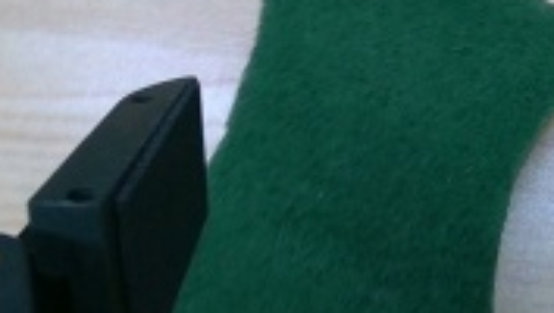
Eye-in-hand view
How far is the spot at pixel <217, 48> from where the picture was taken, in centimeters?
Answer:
It's roughly 18.4 centimeters from the lens.
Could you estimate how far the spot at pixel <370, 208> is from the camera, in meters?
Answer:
0.149 meters, roughly.
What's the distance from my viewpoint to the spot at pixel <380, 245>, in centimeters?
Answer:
The camera is 14.7 centimeters from the spot at pixel <380, 245>.
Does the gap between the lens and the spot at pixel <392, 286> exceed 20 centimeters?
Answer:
no
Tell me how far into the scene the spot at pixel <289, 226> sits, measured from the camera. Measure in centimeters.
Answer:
Somewhere near 15.2 centimeters.
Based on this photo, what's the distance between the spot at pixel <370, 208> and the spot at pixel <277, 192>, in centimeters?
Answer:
I'd say 2.1 centimeters.
